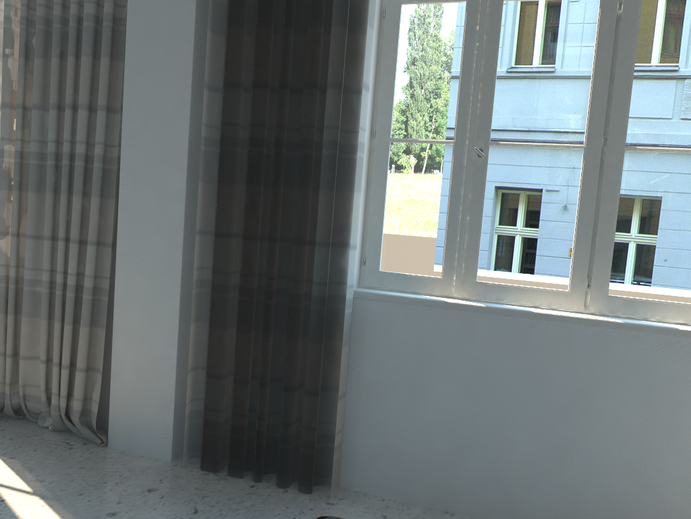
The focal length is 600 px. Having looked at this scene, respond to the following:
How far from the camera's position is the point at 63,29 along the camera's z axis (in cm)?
303

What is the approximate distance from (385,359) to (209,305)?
90 cm

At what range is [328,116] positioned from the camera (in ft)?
8.34

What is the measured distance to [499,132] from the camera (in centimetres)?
256

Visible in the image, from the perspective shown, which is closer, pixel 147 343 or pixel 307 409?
pixel 307 409

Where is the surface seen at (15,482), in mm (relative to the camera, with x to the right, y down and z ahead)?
(-1417, 926, 2573)

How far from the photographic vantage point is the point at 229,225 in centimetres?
272

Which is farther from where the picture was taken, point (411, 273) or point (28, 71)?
point (28, 71)

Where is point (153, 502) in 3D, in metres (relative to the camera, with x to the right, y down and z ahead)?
(-0.80, 0.98, 2.50)

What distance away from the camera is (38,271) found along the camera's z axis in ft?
10.4

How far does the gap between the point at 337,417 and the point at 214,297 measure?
785 millimetres

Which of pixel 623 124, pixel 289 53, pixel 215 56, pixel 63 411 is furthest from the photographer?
pixel 63 411

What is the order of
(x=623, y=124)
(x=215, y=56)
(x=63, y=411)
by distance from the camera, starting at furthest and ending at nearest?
(x=63, y=411) > (x=215, y=56) > (x=623, y=124)

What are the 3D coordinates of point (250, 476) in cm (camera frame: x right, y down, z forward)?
(-45, 98, 281)

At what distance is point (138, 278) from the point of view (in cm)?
290

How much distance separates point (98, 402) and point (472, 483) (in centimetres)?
184

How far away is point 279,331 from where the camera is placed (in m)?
2.79

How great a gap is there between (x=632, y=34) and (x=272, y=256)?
1.73 metres

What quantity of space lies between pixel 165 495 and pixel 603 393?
6.14 feet

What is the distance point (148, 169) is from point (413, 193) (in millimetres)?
1261

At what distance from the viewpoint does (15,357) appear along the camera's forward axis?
3.23m

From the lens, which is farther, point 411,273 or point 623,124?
point 411,273

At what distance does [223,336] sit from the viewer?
2759 millimetres
